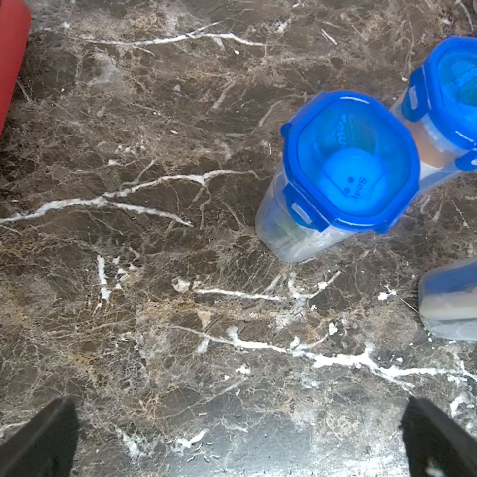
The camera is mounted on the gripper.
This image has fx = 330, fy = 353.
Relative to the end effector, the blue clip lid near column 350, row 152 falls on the right.
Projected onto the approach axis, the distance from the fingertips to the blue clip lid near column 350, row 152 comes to 5.3in.
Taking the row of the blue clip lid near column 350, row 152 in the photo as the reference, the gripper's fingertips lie below it.
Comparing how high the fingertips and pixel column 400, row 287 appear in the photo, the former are lower.
